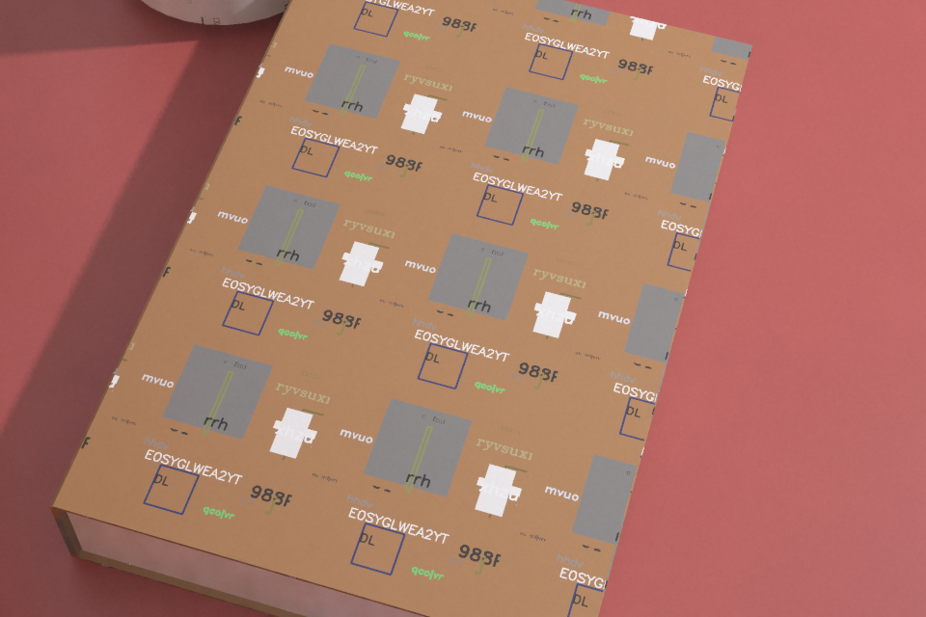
1. what is distance of the spot at pixel [684, 73] to the camera
(Unit: m)
0.474 meters.
2. Could you work out the distance between the spot at pixel [348, 153] and the spot at pixel [684, 73]? (Unit: m)
0.098 meters.
3. Quick one: depth of the spot at pixel [261, 129]? (Unit: m)
0.460 meters.
4. Can you tell if the spot at pixel [631, 74] is closer to the camera than the spot at pixel [83, 471]? Yes or no?
No.
5. depth of the spot at pixel [348, 153]
(Unit: m)
0.456 meters.
